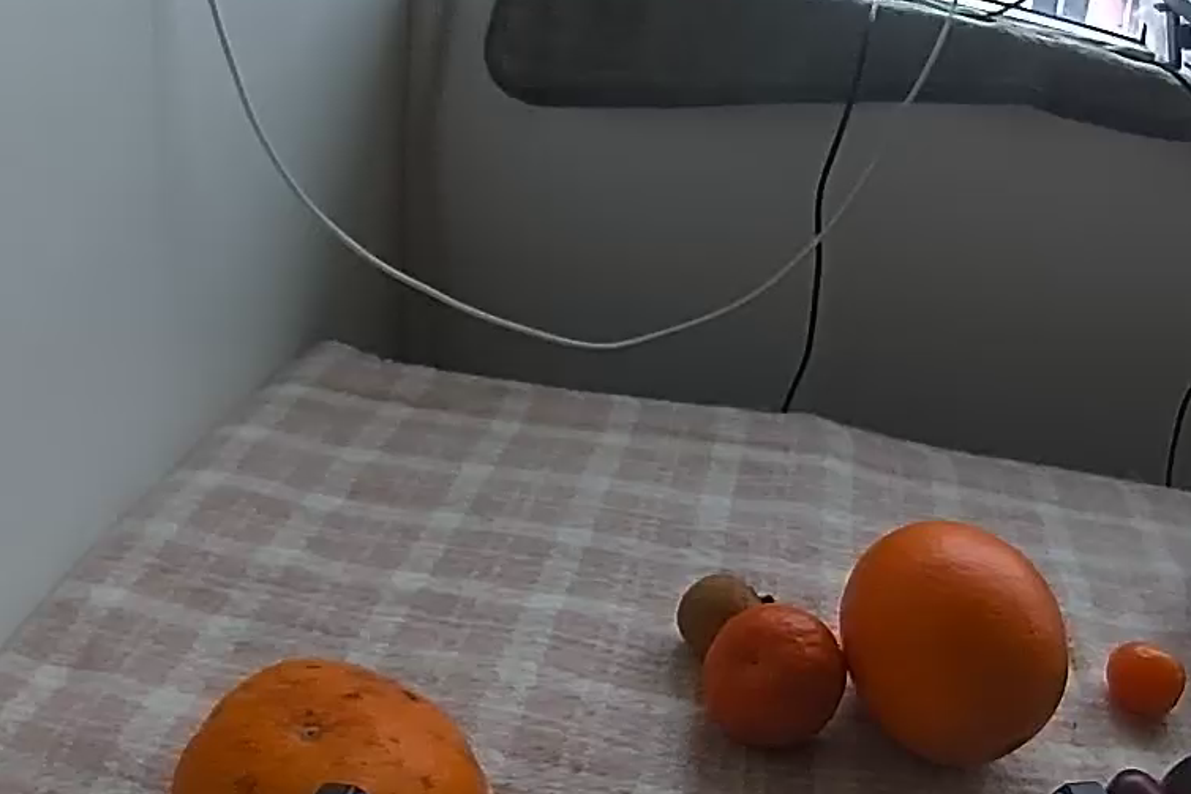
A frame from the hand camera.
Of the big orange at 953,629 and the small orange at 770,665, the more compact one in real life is the small orange.
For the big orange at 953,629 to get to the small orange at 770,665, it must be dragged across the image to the left.
